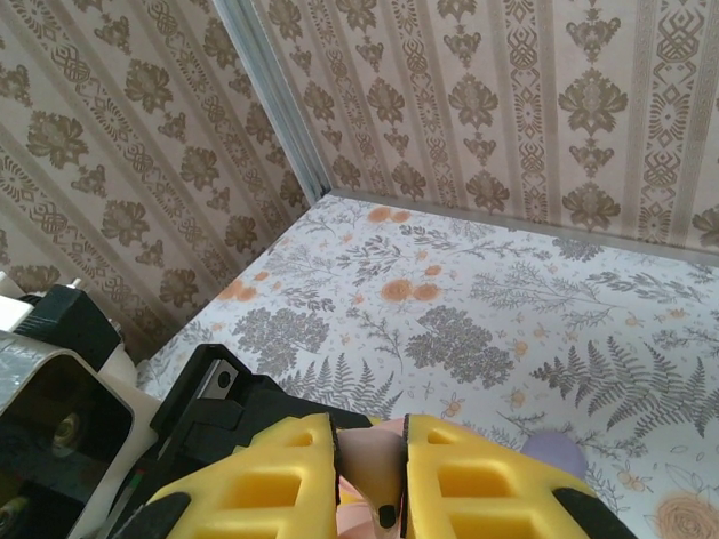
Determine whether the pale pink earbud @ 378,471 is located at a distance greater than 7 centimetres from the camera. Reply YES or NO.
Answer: YES.
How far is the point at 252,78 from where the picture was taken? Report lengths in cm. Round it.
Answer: ~73 centimetres.
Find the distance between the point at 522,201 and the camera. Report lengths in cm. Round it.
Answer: ~61 centimetres.
